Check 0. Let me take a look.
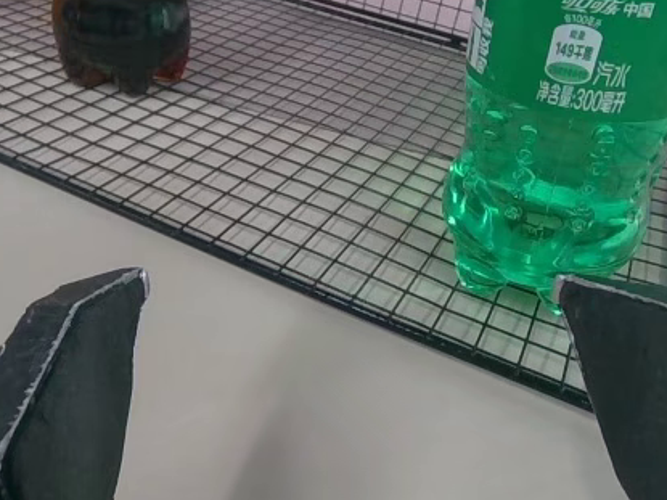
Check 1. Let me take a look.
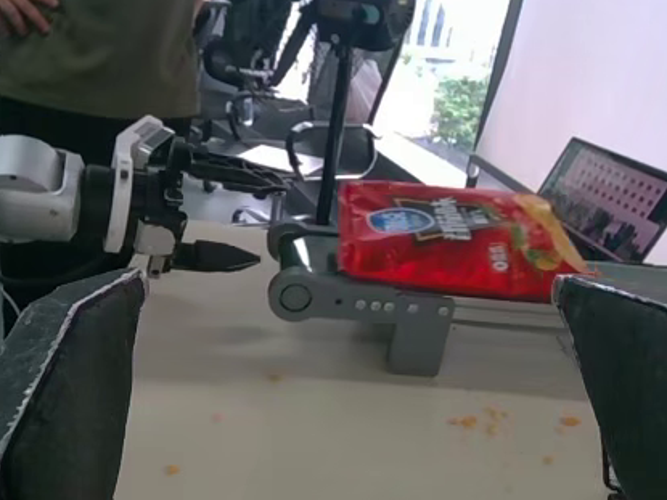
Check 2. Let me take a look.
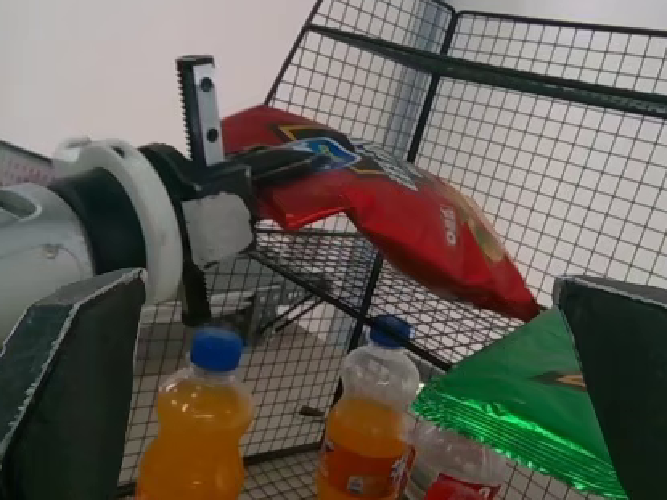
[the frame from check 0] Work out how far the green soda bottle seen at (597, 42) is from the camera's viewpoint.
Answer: 6.1 inches.
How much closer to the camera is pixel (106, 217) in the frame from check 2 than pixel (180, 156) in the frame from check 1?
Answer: 8.4 inches.
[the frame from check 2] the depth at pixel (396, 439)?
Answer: 16.8 inches.
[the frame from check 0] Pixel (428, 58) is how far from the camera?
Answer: 14.8 inches.
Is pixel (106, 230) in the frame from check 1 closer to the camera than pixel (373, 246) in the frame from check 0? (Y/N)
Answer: N.
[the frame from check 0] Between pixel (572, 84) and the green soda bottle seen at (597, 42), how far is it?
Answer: 0.5 inches.
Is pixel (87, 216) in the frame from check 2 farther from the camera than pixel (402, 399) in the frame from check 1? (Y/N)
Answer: N.
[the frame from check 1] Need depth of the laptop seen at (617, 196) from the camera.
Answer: 39.2 inches.
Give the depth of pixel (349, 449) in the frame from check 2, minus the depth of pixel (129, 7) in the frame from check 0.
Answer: 6.6 inches.
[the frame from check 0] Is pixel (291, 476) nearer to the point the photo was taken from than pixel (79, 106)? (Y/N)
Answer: Y.
